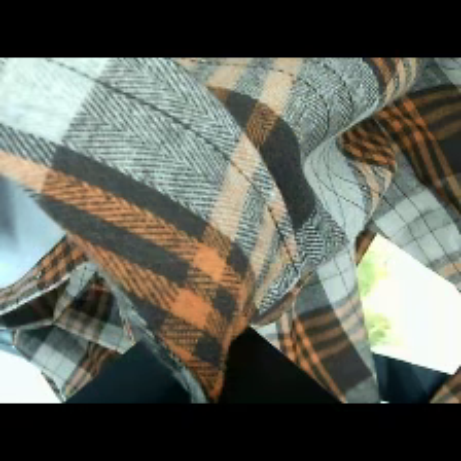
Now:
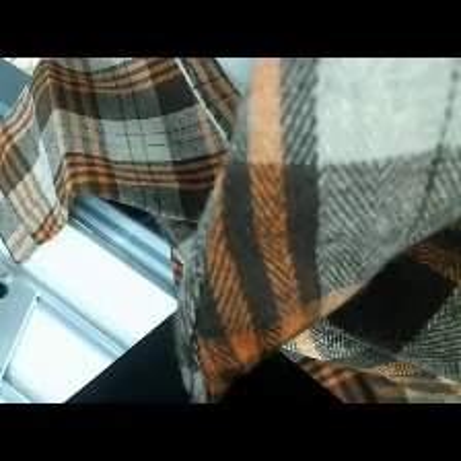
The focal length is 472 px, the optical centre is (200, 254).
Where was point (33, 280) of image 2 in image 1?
out of view
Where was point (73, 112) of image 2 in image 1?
out of view
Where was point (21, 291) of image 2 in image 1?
out of view
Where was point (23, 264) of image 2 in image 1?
out of view
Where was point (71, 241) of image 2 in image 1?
out of view
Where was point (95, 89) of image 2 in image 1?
out of view
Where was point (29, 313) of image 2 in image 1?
out of view
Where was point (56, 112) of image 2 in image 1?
out of view
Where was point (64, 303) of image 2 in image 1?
out of view
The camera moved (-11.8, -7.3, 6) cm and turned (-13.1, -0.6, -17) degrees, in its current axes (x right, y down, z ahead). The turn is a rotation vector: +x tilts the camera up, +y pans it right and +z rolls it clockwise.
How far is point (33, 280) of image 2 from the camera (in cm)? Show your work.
Match in image 1: out of view, so can't triangulate
Depth by eye ≈ 55.5 cm
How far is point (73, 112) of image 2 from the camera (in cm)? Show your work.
Match in image 1: out of view, so can't triangulate
Depth by eye ≈ 46.3 cm
